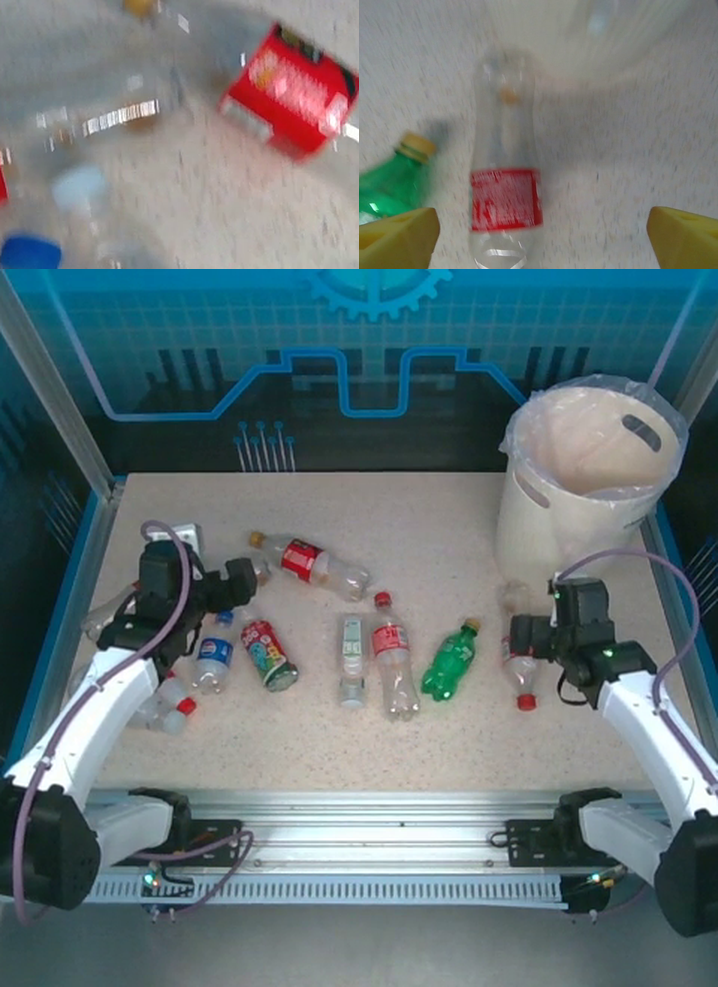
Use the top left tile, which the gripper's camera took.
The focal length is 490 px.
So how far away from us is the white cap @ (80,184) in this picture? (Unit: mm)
It's roughly 257 millimeters from the lens.
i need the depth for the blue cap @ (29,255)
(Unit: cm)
It's about 23.6 centimeters away.
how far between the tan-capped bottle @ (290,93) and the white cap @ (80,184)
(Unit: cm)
~13.0 centimeters
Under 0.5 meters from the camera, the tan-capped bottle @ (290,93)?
yes
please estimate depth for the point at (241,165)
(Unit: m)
Its depth is about 0.335 meters.
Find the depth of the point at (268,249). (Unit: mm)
Around 318 millimeters.
